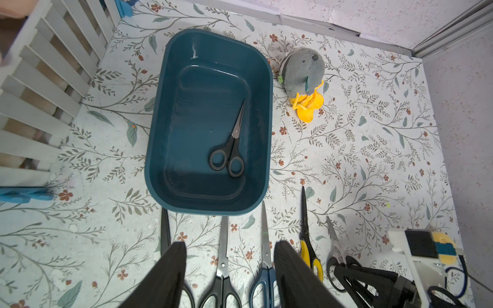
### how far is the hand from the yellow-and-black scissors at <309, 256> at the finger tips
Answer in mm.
~37mm

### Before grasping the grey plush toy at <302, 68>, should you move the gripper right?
Yes

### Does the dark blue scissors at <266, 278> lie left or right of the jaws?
Right

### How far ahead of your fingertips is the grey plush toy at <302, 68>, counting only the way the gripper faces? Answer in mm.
~259mm

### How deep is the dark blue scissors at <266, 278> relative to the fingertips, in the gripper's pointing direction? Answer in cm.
~9.9cm

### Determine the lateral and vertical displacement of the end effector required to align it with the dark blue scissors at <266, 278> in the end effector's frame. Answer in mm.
Right: 46mm; down: 206mm

